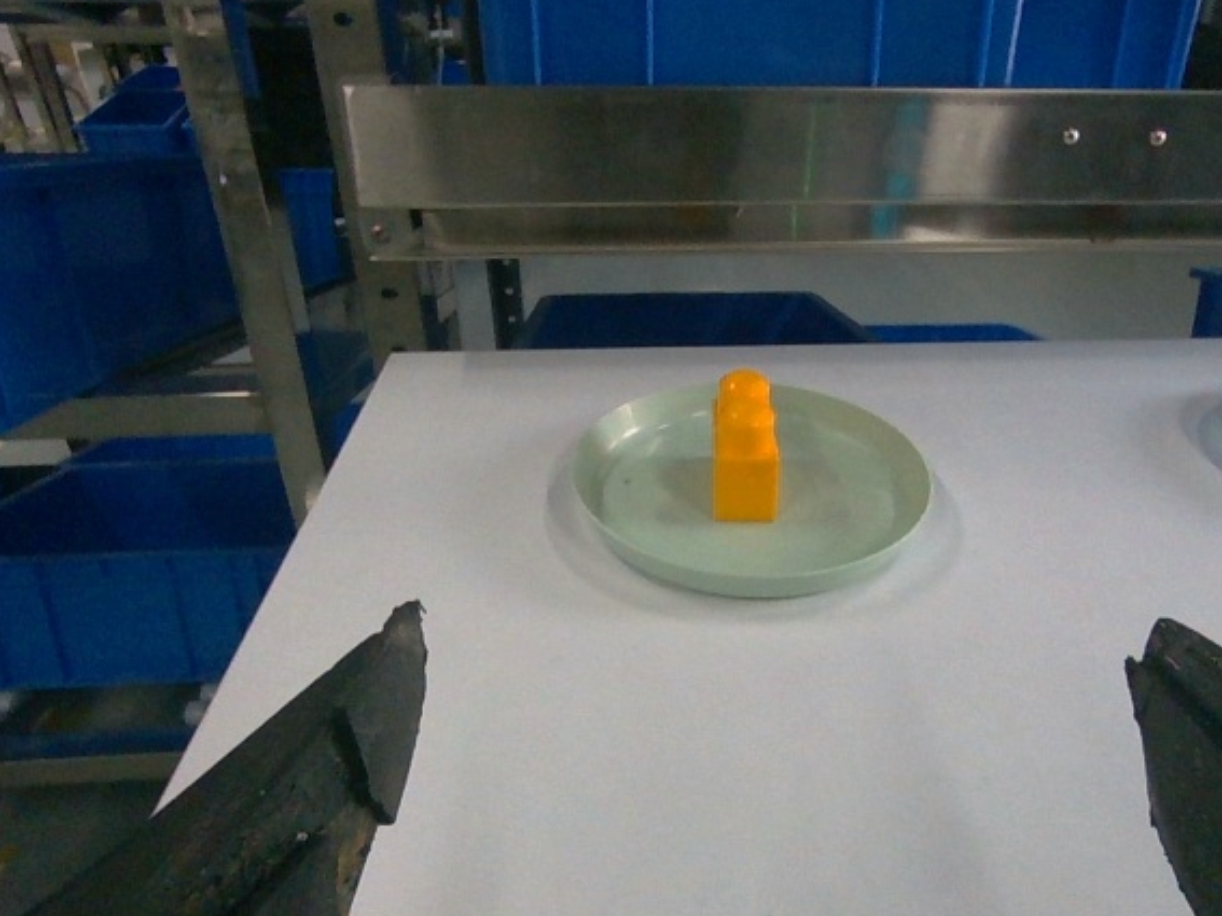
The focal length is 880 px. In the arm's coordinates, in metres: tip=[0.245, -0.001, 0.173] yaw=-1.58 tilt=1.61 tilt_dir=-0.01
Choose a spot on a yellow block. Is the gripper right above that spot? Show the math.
Yellow block: at (742, 449)
Where the gripper would land: below the picture
Error right in the picture ≈ 0.013 m
Error up in the picture ≈ 0.274 m
Picture right, in the arm's axes = (cos(yaw), sin(yaw)) = (cos(-1.58), sin(-1.58)) = (-0.009, -1.000)
Picture up, in the arm's axes = (-sin(yaw), cos(yaw)) = (1.000, -0.009)
Move = error right · picture right + error up · picture up = 0.013 · (-0.009, -1.000) + 0.274 · (1.000, -0.009) = (0.274, -0.015) m
New position = tip + move = (0.245, -0.001) + (0.274, -0.015) = (0.519, -0.016) m
Length of the move = √(0.274² + (-0.015)²) = 0.274 m
Lined up (within 0.02 m)? 0.274 ≥ 0.02, so no
